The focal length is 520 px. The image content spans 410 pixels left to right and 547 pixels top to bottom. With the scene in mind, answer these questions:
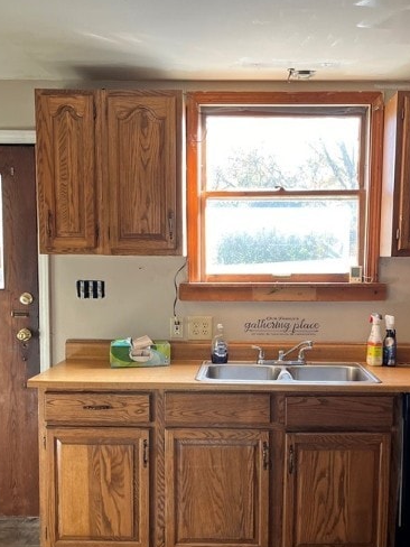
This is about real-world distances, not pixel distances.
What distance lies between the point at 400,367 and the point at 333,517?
0.83 metres

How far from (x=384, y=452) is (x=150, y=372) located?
1.12 m

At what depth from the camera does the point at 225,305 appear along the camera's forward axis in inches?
110

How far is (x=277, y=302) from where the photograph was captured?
2764 millimetres

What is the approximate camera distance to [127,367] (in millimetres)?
2584

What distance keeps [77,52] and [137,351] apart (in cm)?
139

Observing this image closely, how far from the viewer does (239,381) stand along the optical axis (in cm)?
223

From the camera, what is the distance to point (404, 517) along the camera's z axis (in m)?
2.15

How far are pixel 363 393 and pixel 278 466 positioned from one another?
494 millimetres

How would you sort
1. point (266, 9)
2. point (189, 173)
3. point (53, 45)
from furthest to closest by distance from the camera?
point (189, 173), point (53, 45), point (266, 9)

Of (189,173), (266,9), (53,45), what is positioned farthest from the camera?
(189,173)

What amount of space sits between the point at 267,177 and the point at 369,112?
621 mm

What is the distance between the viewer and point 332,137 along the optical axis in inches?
111

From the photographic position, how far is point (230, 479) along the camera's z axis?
2237mm

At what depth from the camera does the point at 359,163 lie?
2804mm

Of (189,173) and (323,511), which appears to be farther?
(189,173)

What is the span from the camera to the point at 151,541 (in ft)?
7.46

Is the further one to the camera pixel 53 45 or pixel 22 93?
pixel 22 93

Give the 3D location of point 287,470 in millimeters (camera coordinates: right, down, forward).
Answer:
(361, 863, 2205)

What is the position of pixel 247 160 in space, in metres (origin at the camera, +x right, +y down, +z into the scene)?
(0.23, -0.60, 2.86)

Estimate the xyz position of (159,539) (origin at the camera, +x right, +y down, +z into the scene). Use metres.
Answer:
(-0.21, 1.20, 2.27)

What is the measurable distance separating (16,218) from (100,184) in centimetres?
61
